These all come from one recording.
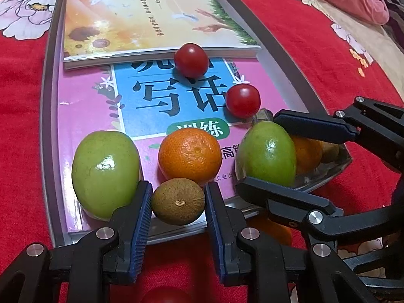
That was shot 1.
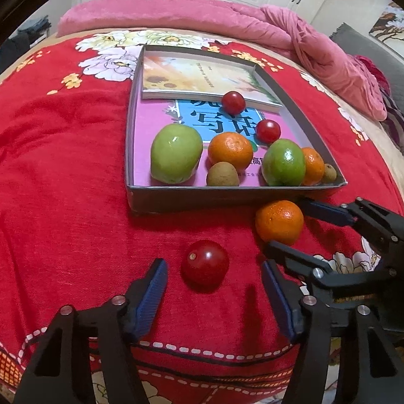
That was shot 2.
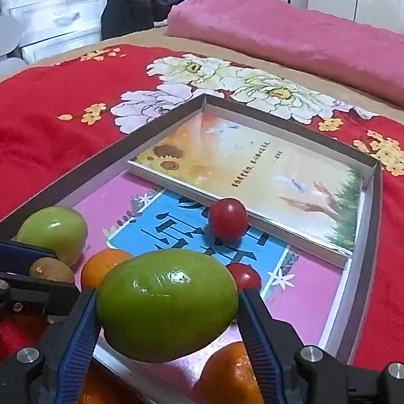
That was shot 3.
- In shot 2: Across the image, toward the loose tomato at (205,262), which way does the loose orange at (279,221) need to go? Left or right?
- left
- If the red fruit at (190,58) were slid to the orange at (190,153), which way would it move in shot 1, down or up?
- down
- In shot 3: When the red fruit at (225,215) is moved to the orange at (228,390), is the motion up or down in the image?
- down
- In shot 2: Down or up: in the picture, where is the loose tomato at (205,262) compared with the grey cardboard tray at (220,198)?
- down
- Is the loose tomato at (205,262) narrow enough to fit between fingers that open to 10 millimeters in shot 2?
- no
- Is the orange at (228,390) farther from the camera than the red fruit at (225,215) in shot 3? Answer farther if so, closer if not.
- closer
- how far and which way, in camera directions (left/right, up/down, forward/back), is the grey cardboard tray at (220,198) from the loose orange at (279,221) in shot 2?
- left by 45 millimeters, up by 17 millimeters, back by 3 millimeters
